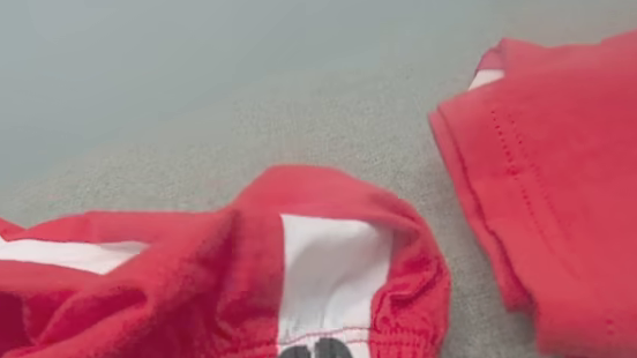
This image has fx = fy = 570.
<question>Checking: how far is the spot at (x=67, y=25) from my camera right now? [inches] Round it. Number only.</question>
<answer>27</answer>
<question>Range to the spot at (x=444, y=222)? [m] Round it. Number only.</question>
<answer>0.19</answer>
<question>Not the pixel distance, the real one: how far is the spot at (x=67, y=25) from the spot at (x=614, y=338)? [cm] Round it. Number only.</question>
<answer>69</answer>
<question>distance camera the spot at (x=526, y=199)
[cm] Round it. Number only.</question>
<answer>17</answer>
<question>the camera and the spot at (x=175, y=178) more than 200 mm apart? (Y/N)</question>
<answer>Y</answer>
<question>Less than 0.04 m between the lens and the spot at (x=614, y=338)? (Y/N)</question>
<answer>N</answer>
